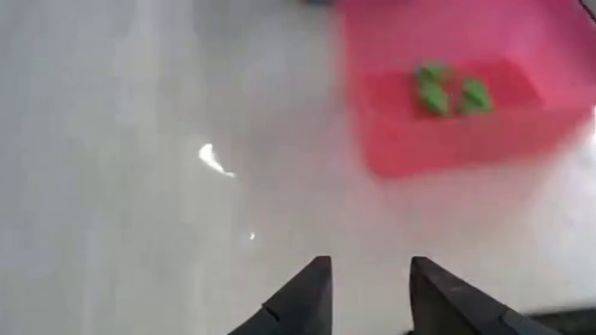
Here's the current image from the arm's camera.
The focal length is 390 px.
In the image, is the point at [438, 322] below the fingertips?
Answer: Yes.
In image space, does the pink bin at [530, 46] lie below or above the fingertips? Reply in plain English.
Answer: In the 2D image, the pink bin at [530, 46] is above the fingertips.
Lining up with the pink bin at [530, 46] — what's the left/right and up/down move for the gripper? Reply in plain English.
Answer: Jog 140 mm to the right and 74 mm up.
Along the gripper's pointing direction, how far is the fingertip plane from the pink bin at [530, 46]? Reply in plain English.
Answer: Approx. 248 mm.
